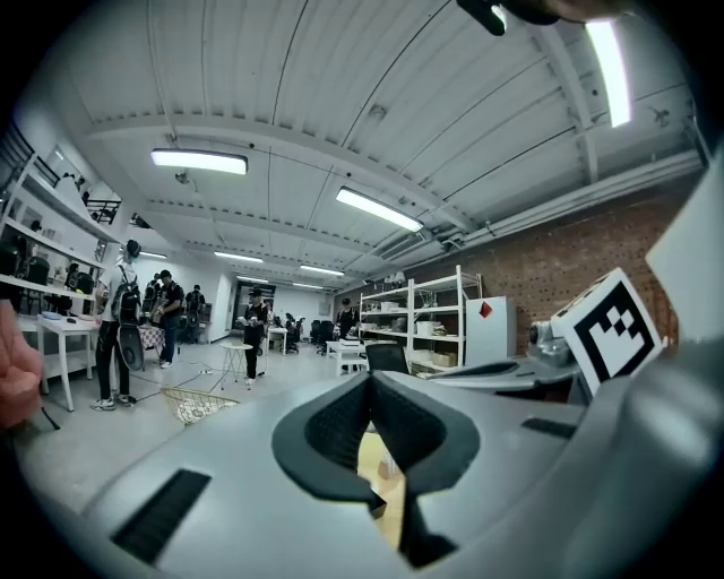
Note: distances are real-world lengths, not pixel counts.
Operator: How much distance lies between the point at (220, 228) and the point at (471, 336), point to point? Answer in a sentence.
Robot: Going straight from the point at (220, 228) to the point at (471, 336) covers 5.14 meters.
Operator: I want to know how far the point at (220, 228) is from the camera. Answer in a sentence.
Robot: Looking through the camera, the point at (220, 228) is about 3.06 meters away.
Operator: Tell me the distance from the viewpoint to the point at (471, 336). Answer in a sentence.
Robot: The point at (471, 336) lies at roughly 1.93 meters from the camera.
